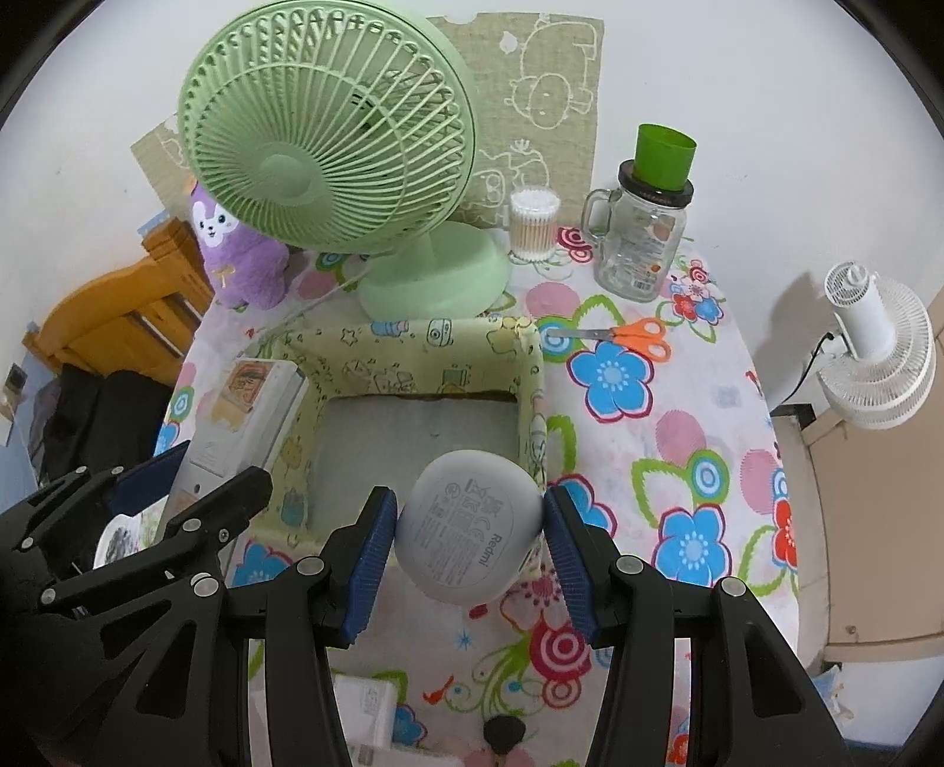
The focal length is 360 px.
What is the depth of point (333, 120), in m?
0.132
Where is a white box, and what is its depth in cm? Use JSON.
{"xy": [363, 708], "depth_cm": 17.9}
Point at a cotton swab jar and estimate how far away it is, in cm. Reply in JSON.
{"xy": [534, 225], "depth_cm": 35.1}
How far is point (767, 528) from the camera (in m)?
0.232
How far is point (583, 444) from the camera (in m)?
0.291
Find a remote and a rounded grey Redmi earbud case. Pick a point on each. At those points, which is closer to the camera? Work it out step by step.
Remote: pixel (248, 413), depth ~ 13.6 cm
Rounded grey Redmi earbud case: pixel (468, 533), depth ~ 10.7 cm
Compare the depths: 10.7 < 13.6
Closer to the camera: rounded grey Redmi earbud case
